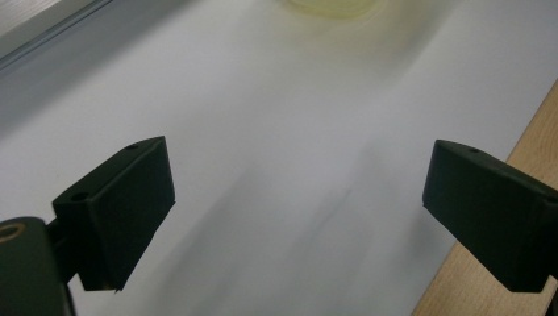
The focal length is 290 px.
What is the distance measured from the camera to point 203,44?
170 millimetres

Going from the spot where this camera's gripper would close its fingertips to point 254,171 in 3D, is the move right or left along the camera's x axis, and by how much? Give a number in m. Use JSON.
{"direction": "left", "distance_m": 0.021}

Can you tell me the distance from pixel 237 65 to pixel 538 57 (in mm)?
169

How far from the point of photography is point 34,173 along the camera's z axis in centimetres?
13.6

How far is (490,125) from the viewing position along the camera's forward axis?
0.460 ft

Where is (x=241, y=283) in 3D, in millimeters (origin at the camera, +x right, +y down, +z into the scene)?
(-15, 49, 112)

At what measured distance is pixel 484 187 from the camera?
7.4cm

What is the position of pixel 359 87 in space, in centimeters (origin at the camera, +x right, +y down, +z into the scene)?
(4.3, -3.8, 15.3)

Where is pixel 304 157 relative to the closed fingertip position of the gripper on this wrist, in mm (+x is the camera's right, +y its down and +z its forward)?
(2, -2, 24)

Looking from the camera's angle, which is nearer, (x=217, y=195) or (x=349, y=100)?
(x=217, y=195)

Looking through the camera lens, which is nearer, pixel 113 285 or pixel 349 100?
pixel 113 285

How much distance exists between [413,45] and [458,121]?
5.4cm

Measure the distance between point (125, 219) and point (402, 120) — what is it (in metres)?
0.128

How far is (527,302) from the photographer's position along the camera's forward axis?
107 mm

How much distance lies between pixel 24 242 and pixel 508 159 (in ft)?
0.575

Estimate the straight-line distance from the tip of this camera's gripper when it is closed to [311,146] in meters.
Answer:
0.028

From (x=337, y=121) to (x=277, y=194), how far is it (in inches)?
1.91

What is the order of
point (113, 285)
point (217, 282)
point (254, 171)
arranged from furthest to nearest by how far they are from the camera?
1. point (254, 171)
2. point (217, 282)
3. point (113, 285)

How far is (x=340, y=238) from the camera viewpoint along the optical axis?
0.388 feet

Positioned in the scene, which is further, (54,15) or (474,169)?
(54,15)

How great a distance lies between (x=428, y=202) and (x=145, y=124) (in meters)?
0.133

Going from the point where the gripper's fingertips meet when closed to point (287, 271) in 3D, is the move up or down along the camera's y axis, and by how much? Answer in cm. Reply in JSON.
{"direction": "down", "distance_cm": 4.3}

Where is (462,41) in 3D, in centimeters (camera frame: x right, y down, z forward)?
(10.7, -6.8, 16.5)

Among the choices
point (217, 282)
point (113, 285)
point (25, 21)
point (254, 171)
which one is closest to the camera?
point (113, 285)

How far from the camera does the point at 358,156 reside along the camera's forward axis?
0.135 m

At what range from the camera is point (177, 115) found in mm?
148

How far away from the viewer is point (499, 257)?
71 mm
